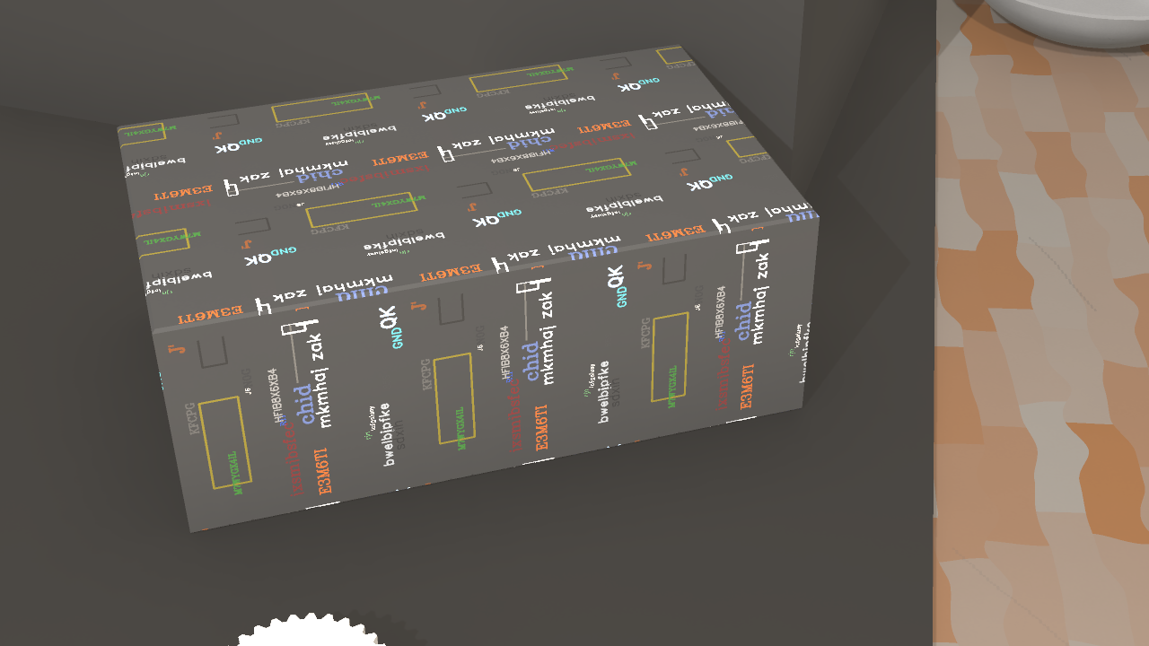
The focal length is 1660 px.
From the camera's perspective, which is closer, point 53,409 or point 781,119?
point 53,409

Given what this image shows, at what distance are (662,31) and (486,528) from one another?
167 millimetres

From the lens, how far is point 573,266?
0.402 meters

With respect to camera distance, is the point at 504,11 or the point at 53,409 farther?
the point at 504,11

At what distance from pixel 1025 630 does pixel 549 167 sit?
0.166m

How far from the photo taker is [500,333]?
0.407 metres

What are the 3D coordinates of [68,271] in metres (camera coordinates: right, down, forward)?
(-0.156, -0.016, 0.510)

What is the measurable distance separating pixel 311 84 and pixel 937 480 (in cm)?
24.6

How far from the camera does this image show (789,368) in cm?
44.2

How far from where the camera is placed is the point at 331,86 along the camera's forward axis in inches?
21.50

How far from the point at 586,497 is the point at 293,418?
0.078 meters

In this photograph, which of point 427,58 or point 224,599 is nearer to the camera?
point 224,599

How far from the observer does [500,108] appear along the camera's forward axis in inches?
18.19

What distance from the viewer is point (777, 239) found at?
0.416 metres

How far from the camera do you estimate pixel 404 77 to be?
535 mm

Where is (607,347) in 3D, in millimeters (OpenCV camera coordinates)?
(8, 6, 419)

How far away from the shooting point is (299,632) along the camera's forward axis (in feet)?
1.211
